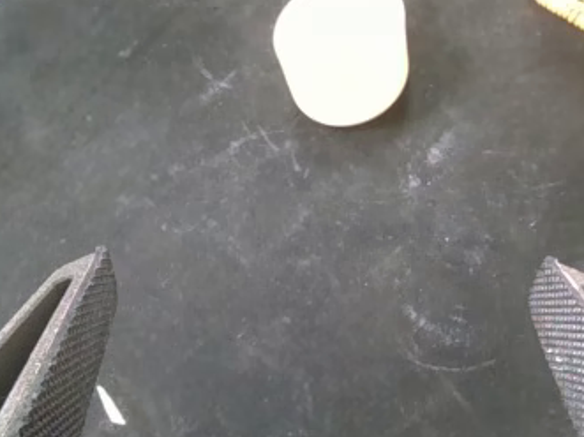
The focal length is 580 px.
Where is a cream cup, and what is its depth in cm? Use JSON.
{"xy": [341, 50], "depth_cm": 23.5}
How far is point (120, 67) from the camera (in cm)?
31.9
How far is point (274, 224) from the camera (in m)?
0.26
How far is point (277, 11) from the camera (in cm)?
30.2
